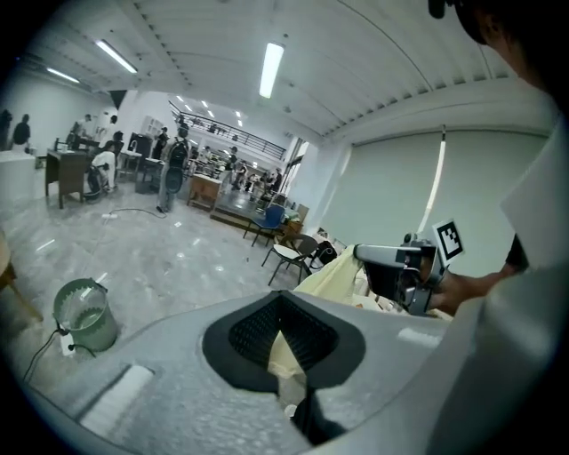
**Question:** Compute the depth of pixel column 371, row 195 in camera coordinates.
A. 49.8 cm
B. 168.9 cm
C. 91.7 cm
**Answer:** B

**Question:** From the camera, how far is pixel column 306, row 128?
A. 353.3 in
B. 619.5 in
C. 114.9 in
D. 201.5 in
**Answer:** C

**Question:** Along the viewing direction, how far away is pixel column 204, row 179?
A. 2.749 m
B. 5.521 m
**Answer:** A

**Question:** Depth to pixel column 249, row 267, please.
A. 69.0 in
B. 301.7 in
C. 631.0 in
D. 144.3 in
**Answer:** A

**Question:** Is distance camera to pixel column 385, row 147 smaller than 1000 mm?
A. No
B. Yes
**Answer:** A

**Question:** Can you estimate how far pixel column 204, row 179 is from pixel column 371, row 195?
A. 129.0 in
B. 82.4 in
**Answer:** A

